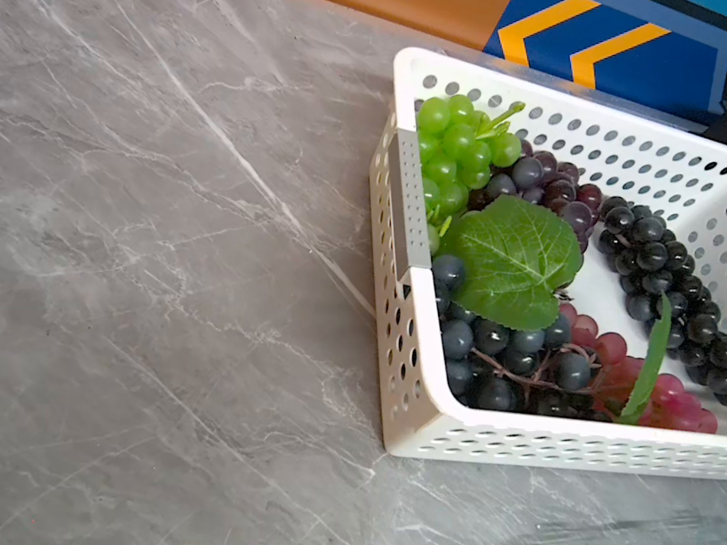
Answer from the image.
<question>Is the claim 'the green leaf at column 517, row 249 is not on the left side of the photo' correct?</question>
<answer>Yes.</answer>
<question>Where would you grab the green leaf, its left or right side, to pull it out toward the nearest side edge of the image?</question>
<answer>Right.</answer>
